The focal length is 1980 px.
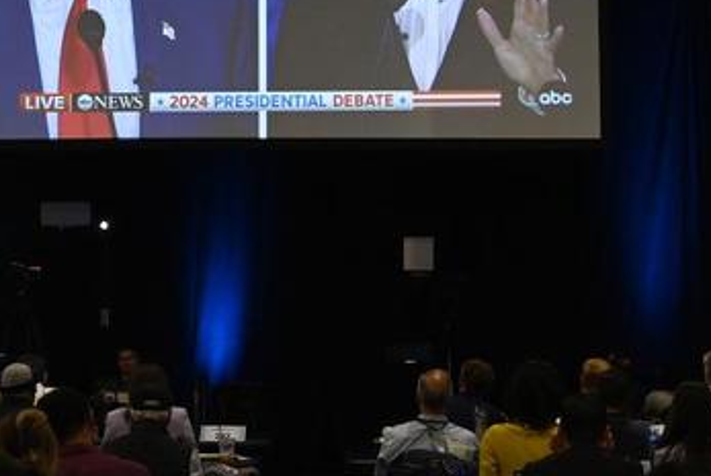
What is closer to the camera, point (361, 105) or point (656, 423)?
point (656, 423)

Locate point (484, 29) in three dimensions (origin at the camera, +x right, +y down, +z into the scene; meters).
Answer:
(0.84, -1.35, 12.90)

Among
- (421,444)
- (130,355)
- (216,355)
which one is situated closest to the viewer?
(421,444)

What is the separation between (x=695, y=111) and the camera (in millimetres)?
14571

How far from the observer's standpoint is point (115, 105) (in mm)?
12793

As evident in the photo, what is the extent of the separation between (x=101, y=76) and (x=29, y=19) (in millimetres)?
616

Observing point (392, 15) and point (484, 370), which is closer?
point (484, 370)

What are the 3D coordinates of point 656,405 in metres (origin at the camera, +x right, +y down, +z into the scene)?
(1.48, 0.82, 9.81)

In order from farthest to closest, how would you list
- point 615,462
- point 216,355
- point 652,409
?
point 216,355, point 652,409, point 615,462

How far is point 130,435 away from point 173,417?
5.62 feet

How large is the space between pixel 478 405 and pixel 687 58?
219 inches

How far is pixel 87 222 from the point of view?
14.5m

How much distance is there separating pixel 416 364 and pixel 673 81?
2.79m

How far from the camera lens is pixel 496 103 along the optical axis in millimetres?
12867

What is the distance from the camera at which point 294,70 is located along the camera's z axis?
42.3 feet

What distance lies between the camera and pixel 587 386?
9.45 meters

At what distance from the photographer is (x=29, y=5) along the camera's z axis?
1290 cm

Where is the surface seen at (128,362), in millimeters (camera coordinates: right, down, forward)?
(-1394, 760, 12095)

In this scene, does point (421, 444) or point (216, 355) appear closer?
point (421, 444)

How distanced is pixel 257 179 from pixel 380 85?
6.81 ft

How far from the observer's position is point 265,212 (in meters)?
14.7

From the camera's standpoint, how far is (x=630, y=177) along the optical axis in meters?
14.7

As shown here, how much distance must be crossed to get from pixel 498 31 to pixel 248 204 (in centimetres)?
268
